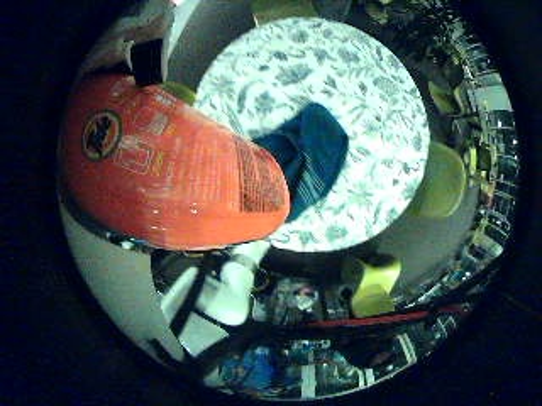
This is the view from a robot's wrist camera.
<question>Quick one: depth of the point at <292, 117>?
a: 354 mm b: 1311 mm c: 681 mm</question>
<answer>a</answer>
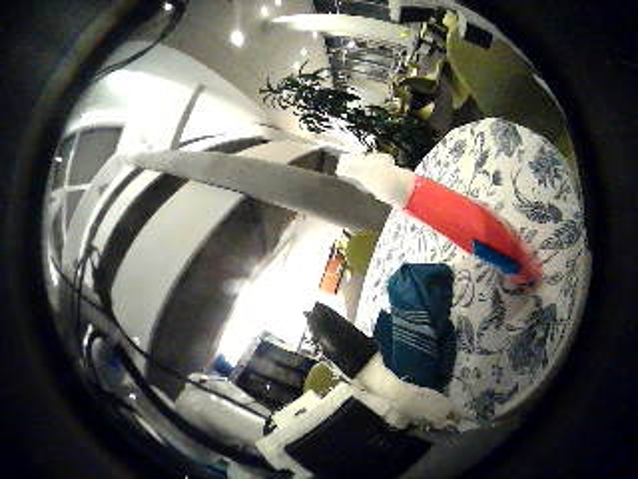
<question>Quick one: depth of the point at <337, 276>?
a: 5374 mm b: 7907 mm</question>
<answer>a</answer>
